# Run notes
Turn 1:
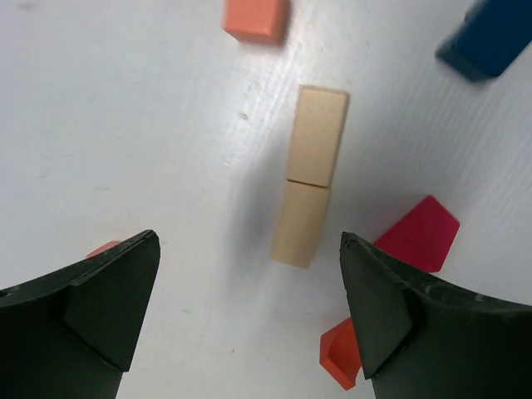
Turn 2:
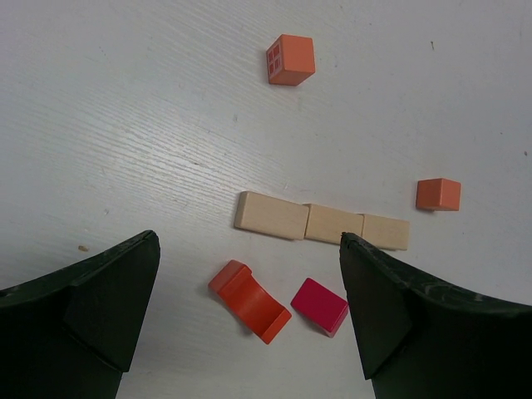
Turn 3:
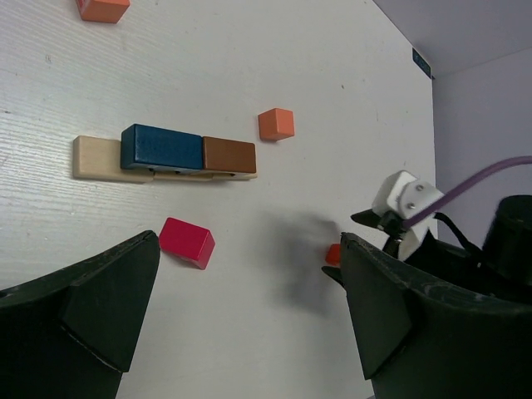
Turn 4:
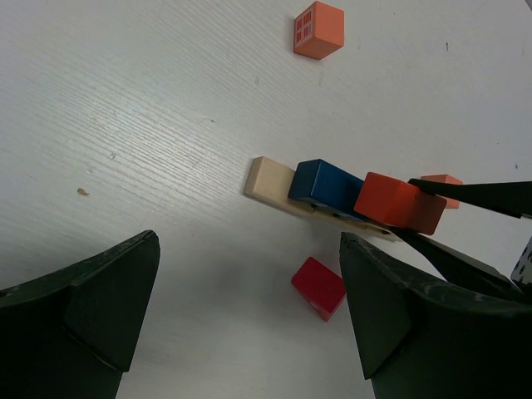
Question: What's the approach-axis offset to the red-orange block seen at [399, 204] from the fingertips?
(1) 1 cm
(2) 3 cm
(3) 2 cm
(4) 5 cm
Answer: (4)

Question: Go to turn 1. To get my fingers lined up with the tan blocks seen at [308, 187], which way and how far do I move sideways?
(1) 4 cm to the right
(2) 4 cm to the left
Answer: (1)

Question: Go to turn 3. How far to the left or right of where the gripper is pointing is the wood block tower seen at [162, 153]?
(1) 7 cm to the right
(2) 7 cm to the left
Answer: (2)

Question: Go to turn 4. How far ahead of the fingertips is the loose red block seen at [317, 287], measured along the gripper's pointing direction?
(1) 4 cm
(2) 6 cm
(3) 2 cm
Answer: (1)

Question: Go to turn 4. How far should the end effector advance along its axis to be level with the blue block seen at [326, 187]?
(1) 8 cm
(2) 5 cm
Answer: (1)

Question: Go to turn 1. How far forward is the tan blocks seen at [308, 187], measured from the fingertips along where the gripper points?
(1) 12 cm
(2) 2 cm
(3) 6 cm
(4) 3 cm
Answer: (3)

